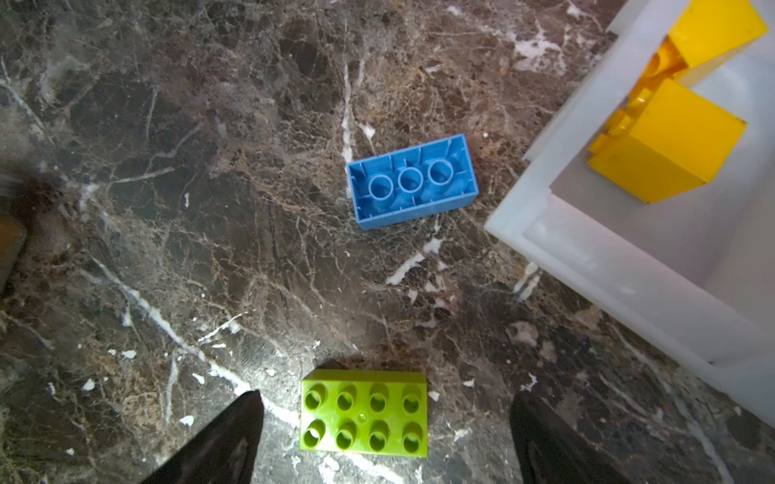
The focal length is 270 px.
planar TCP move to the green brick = 8 mm left, 39 mm down
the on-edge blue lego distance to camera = 149 mm
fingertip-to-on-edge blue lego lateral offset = 19 mm right
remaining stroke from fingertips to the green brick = 25 mm
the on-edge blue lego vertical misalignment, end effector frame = 51 mm up
